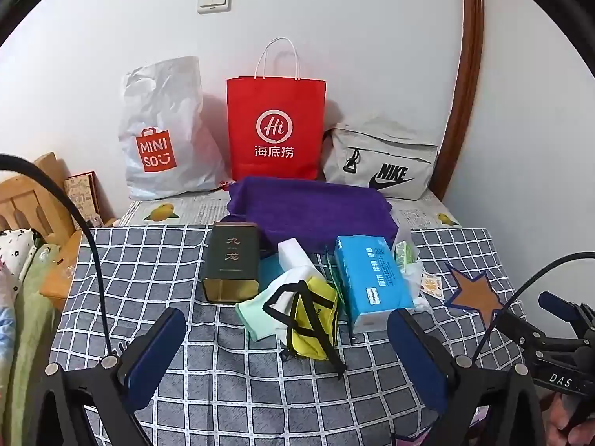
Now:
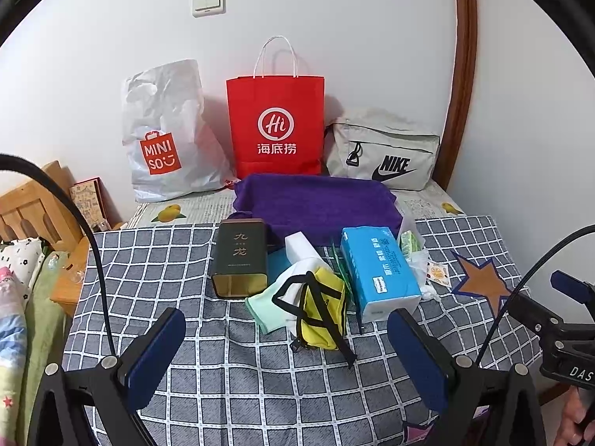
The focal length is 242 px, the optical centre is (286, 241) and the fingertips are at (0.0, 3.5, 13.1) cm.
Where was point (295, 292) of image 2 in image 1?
[287, 301]
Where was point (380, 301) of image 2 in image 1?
[372, 313]
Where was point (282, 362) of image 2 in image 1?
[271, 371]
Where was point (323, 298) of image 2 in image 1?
[315, 307]
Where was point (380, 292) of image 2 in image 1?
[372, 303]
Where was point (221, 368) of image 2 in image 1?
[209, 374]
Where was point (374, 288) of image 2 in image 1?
[367, 299]
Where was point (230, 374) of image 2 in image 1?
[218, 381]
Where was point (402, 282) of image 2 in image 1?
[395, 294]
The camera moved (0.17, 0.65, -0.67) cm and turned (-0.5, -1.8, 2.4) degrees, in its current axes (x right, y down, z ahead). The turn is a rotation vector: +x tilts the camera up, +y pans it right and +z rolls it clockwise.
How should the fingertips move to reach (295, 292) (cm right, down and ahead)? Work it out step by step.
Same point in image 1: (287, 301)
Lens distortion: small
With the camera's turn undone = (287, 301) rotated by (0.5, 1.8, -2.4) degrees = (297, 299)
Disparity in y = 299 - 292 = 7 px, too small to triangulate
Depth: about 29.6 cm
Right of the camera: about 1.1 cm
Down from the camera: about 6.4 cm
From the fingertips = (right, down, depth) - fingertips = (1.1, 6.4, 29.6) - (0.0, 3.5, 13.1) = (1.1, 2.9, 16.5) cm
Between the fingers? no
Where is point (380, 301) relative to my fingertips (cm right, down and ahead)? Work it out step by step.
Same point in image 1: (372, 313)
Lens distortion: small
With the camera's turn undone = (372, 313) rotated by (0.5, 1.8, -2.4) degrees = (383, 308)
Disparity in y = 308 - 301 = 7 px, too small to triangulate
Depth: about 29.4 cm
Right of the camera: about 12.2 cm
Down from the camera: about 7.9 cm
From the fingertips = (right, down, depth) - fingertips = (12.2, 7.9, 29.4) - (0.0, 3.5, 13.1) = (12.2, 4.4, 16.3) cm
Between the fingers? no
